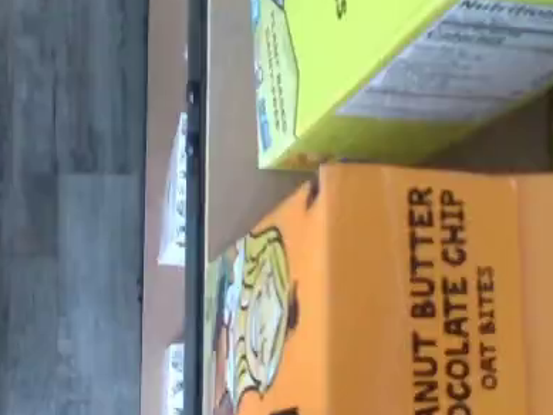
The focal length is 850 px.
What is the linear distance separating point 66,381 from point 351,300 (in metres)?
0.878

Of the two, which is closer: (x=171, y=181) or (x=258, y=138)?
(x=258, y=138)

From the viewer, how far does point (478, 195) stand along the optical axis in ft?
0.479

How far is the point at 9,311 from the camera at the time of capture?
964 millimetres

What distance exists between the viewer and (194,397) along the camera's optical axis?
1.012 ft

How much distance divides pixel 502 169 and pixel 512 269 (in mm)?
184

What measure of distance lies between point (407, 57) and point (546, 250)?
0.059 m

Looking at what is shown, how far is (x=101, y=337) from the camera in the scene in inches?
38.48

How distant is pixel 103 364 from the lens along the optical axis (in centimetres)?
97.2

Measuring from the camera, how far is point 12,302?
0.966 metres

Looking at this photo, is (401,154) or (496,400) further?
(401,154)

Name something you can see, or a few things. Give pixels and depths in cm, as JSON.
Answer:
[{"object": "orange box", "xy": [407, 383], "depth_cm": 13.9}]

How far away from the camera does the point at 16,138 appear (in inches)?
39.49

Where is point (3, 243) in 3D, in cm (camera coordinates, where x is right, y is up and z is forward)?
(-31.5, -4.2, 97.7)

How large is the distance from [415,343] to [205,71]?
0.191 meters

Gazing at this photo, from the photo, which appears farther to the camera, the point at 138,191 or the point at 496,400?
the point at 138,191

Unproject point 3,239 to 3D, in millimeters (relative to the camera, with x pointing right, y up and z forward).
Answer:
(-316, -37, 978)

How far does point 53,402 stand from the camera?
953 millimetres
